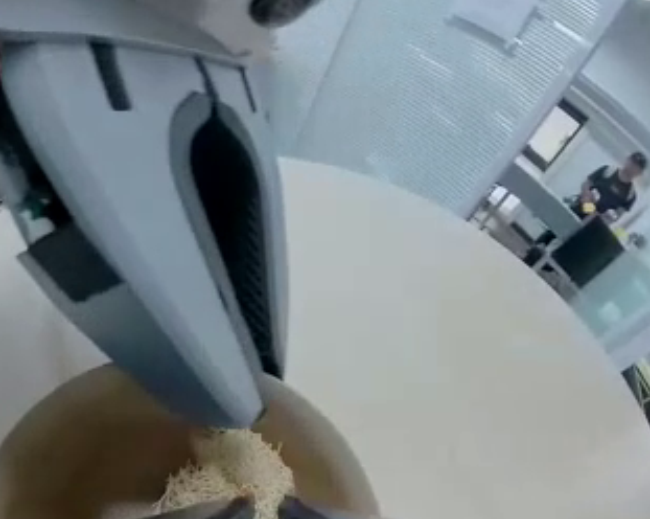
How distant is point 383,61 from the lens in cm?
152.1

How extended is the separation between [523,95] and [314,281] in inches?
58.13

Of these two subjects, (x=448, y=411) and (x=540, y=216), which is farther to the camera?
(x=540, y=216)

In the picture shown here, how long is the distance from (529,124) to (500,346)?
133.7 centimetres

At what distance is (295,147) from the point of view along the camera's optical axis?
196.7 centimetres

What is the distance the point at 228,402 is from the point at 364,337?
146mm

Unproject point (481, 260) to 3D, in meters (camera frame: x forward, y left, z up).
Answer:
(0.435, -0.219, 0.005)

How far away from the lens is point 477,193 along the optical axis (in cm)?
144.6

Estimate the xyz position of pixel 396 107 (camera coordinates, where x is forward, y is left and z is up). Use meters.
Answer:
(1.558, -0.356, 0.750)

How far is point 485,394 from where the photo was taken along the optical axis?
0.223m

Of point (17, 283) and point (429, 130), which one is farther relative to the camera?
point (429, 130)

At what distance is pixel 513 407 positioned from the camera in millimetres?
229

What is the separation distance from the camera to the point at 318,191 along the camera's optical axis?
358mm

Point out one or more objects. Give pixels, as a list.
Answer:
- tan bowl (51, 444)

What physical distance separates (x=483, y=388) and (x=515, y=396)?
0.045 metres

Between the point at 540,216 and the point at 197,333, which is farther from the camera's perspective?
the point at 540,216

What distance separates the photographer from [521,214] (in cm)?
348.9

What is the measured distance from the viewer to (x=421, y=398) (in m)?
0.188
